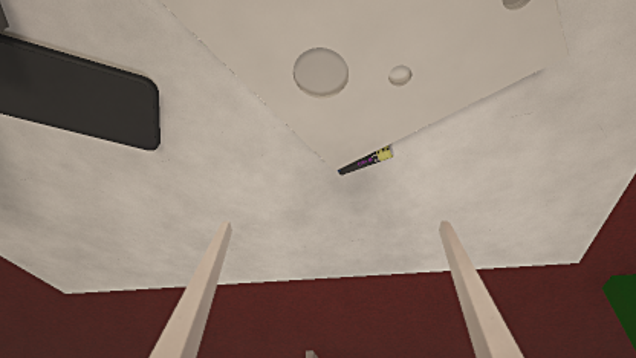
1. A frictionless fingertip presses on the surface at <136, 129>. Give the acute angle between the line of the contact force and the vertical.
~0°
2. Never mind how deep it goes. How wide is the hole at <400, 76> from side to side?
~0.015 meters
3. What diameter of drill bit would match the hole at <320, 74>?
~0.036 meters
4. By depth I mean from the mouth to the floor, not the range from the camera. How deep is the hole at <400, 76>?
~0.005 meters
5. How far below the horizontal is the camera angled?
~43°
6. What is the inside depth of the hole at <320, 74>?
~0.004 meters
